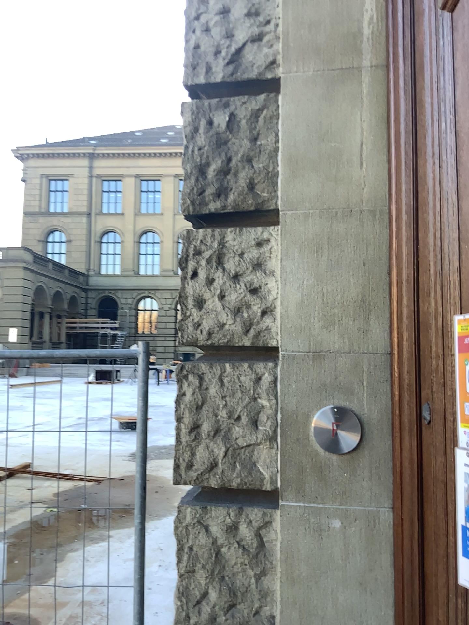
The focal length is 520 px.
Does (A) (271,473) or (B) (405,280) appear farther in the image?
(A) (271,473)

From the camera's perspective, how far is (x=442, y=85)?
4.22ft

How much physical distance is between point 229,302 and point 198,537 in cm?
85

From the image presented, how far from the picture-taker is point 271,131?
6.46 feet

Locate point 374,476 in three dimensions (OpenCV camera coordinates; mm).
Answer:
(467, 567, 1727)

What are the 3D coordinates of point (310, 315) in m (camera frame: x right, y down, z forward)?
(0.27, 0.03, 1.81)

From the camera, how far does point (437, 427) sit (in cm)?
135

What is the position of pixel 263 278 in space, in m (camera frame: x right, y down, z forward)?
(0.11, -0.10, 1.90)

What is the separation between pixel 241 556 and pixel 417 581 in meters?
0.61

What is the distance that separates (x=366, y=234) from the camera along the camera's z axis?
181cm

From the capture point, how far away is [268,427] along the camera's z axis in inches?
73.0

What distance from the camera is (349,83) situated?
1.86m

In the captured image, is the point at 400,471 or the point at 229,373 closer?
the point at 400,471

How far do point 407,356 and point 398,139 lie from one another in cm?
70

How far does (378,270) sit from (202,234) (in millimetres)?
662

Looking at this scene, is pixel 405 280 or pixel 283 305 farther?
pixel 283 305

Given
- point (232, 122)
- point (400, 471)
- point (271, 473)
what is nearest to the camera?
point (400, 471)

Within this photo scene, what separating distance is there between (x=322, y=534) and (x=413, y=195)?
1.14 m

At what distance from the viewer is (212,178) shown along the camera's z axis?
198 cm

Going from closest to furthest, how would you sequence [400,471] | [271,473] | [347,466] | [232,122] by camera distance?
1. [400,471]
2. [347,466]
3. [271,473]
4. [232,122]

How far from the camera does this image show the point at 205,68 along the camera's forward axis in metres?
2.06

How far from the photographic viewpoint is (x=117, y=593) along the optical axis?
4070 mm

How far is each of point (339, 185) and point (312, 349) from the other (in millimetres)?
585
